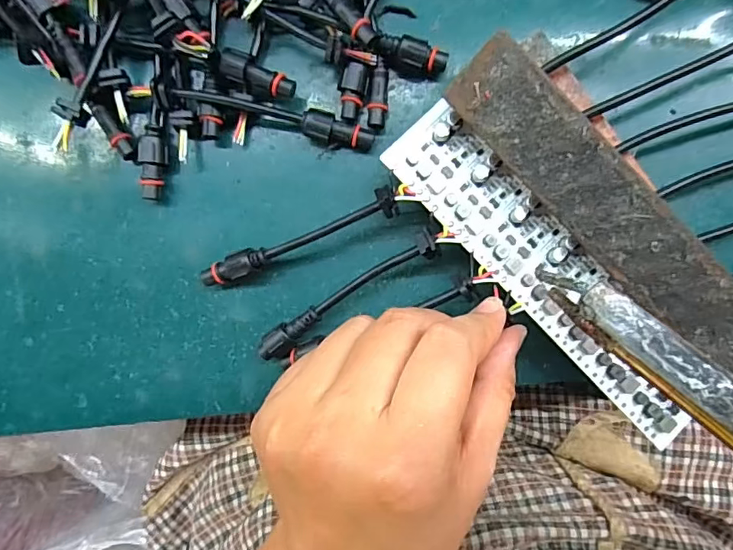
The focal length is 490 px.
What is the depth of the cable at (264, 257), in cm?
22.0
